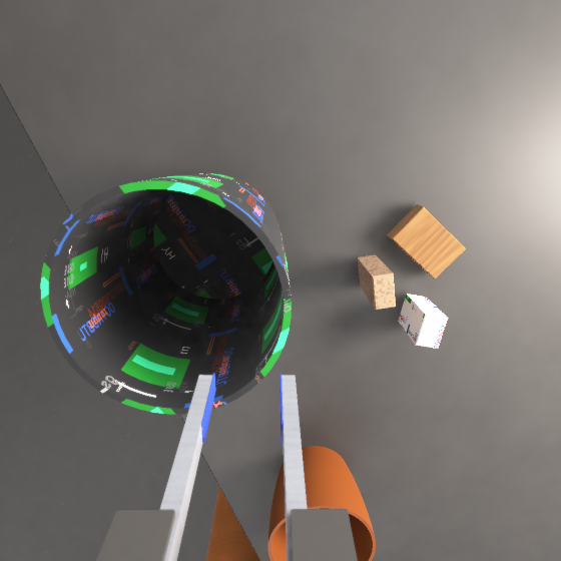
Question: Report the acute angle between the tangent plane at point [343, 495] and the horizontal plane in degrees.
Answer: About 87 degrees

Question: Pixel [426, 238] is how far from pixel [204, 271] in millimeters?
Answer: About 202 millimeters

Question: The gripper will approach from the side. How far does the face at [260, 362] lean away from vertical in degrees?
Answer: About 1 degree

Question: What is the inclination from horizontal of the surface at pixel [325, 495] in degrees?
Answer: About 88 degrees

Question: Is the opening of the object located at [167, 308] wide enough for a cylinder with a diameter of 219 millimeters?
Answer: No

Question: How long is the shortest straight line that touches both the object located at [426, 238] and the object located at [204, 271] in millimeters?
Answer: About 97 millimeters

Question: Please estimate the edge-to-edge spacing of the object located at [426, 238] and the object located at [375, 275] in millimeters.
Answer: About 20 millimeters

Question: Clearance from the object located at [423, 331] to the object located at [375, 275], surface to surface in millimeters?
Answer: About 30 millimeters

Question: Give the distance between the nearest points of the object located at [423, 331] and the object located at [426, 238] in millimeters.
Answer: About 23 millimeters

